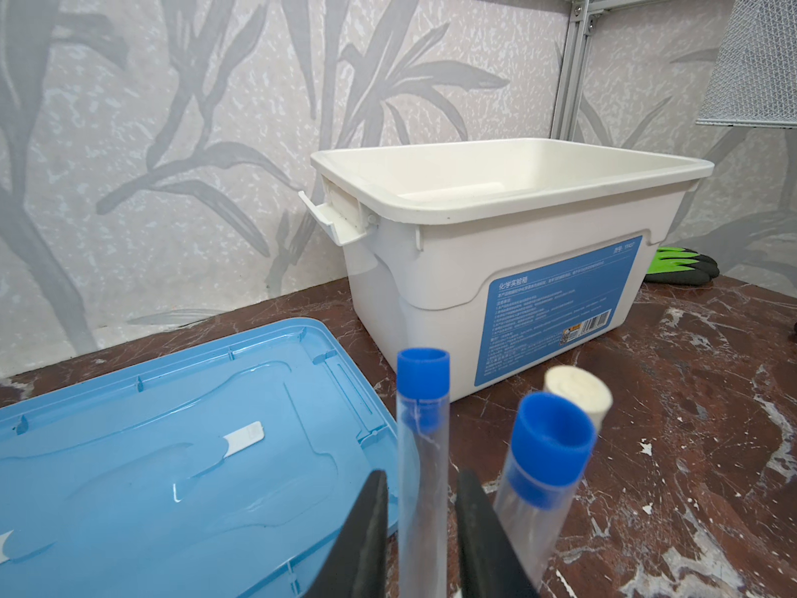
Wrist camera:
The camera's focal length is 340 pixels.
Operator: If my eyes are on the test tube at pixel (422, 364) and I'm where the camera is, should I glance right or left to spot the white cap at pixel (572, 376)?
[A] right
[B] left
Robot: A
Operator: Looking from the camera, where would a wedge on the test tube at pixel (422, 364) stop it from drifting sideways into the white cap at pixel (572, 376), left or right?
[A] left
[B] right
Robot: B
